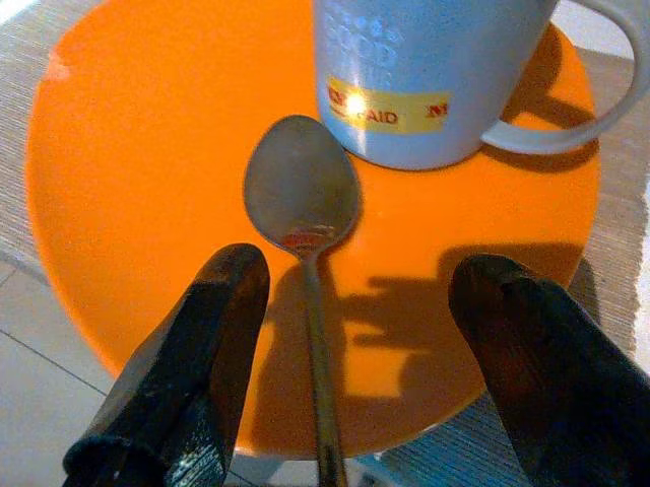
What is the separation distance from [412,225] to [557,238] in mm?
50

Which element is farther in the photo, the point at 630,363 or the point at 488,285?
the point at 488,285

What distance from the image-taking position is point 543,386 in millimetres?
67

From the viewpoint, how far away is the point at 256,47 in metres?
0.193

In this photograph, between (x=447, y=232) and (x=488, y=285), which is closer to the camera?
(x=488, y=285)

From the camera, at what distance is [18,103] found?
190mm

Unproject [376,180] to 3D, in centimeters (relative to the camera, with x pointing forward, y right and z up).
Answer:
(15.6, 1.9, 2.2)

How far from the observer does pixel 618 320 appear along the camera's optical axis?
0.446 feet

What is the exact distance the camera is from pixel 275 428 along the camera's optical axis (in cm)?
11.0

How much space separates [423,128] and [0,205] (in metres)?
0.159

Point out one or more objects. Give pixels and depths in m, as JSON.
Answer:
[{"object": "spoon", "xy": [302, 204], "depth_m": 0.139}]

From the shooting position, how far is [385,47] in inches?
4.44

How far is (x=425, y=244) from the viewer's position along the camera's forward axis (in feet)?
0.465

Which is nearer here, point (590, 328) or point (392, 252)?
point (590, 328)

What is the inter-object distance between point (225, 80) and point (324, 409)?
14.7cm

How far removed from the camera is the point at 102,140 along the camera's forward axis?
0.542ft

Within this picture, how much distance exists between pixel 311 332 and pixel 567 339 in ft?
0.214

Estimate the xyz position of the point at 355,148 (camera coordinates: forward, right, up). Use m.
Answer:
(0.155, 0.011, 0.034)
